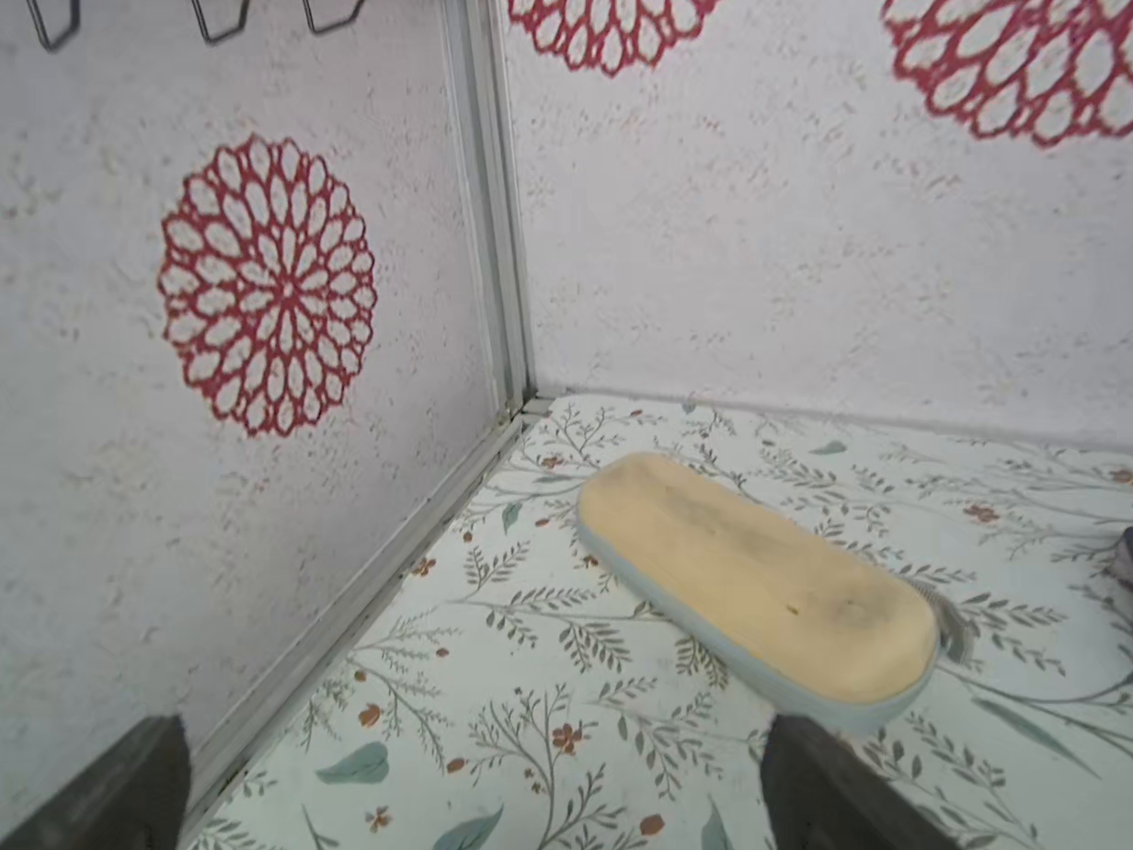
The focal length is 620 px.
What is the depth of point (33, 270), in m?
0.27
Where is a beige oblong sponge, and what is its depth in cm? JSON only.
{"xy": [754, 587], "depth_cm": 27.9}
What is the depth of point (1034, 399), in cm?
43.1
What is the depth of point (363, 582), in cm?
46.2
